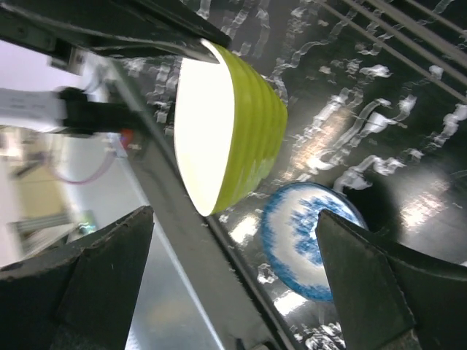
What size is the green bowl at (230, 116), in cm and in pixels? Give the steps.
Physical size ≈ 8.8 cm
Edge pixels: (218, 211), (238, 57)
Size in the image = sqrt((238 - 218)^2 + (211 - 57)^2) = 155 px
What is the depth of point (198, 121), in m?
0.220
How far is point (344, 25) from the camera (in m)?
0.287
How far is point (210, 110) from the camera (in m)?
0.212
